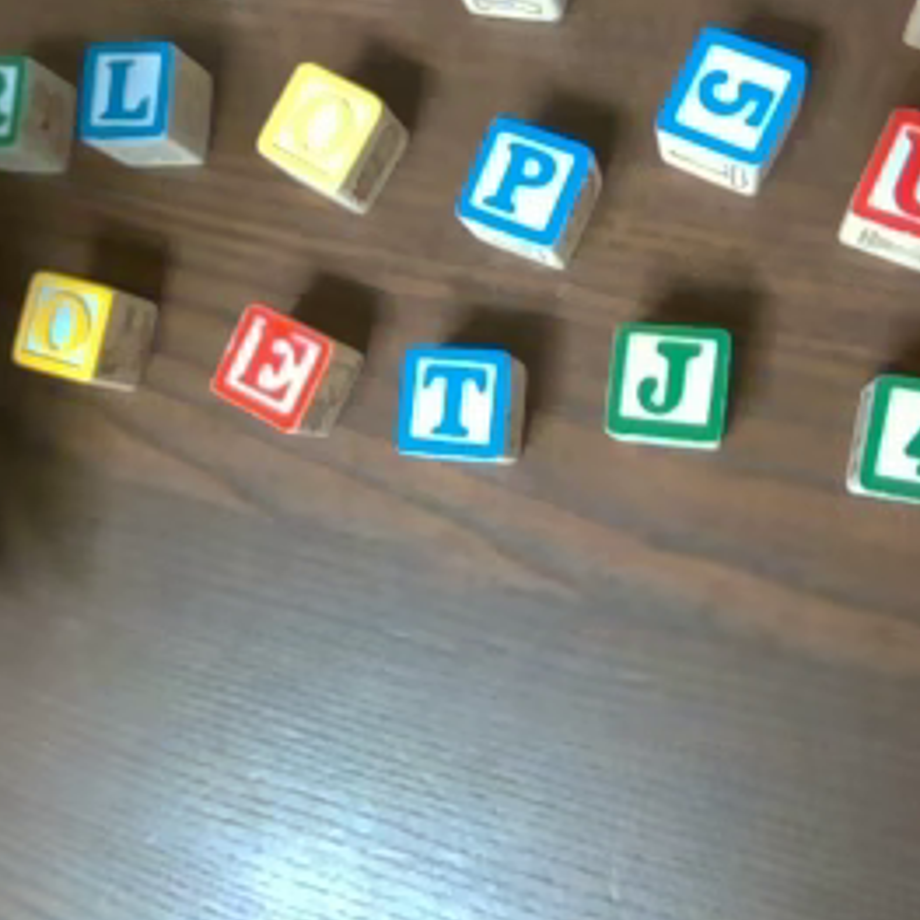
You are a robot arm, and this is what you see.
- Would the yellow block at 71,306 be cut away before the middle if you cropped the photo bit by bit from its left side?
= yes
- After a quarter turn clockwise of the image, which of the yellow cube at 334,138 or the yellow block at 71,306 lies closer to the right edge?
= the yellow cube
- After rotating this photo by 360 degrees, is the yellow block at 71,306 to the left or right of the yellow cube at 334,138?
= left
